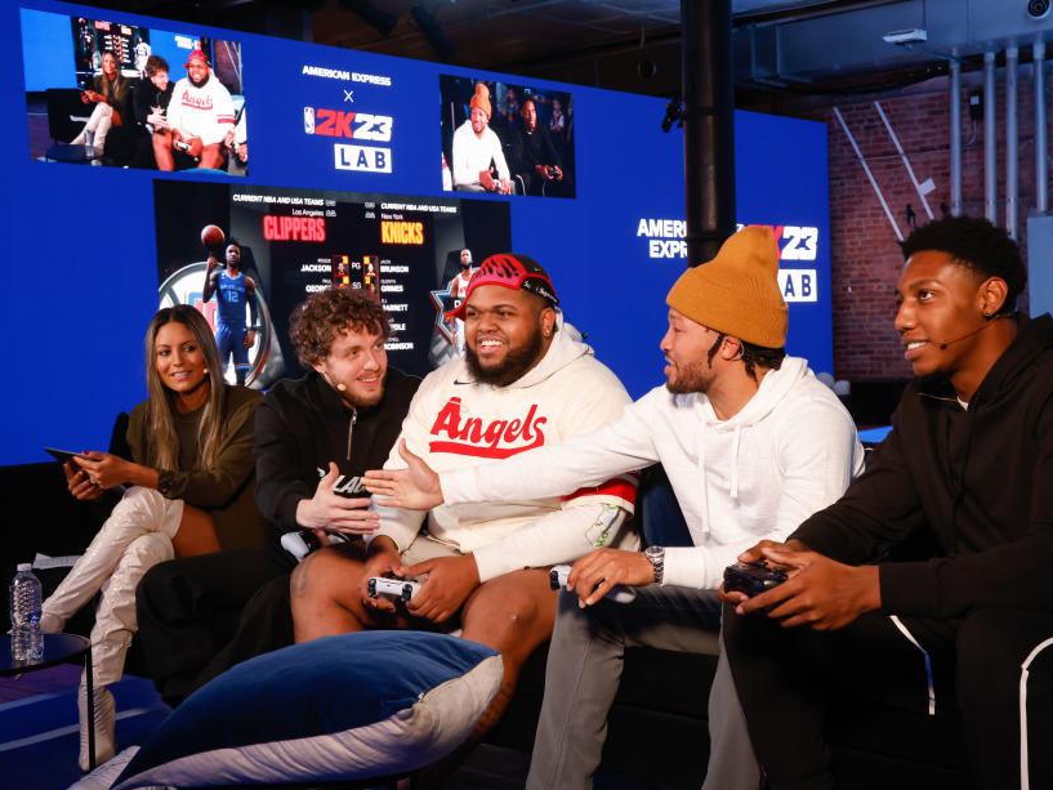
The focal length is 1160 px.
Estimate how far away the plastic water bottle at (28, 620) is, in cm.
276.0
